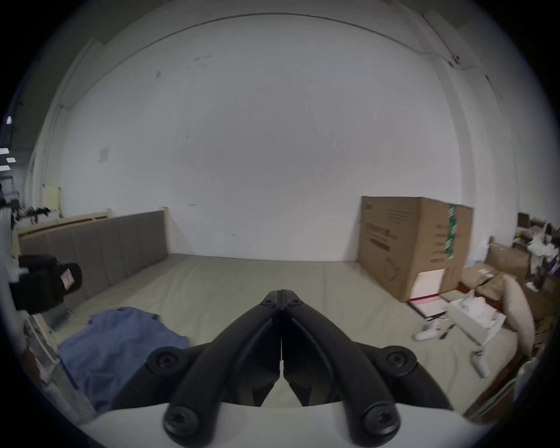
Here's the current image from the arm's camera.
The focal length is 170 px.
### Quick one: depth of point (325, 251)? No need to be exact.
116cm

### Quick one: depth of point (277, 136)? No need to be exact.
105cm

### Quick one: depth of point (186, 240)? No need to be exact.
116cm

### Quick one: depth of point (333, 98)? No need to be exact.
99cm

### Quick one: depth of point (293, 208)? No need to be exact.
112cm

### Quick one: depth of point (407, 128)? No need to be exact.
96cm

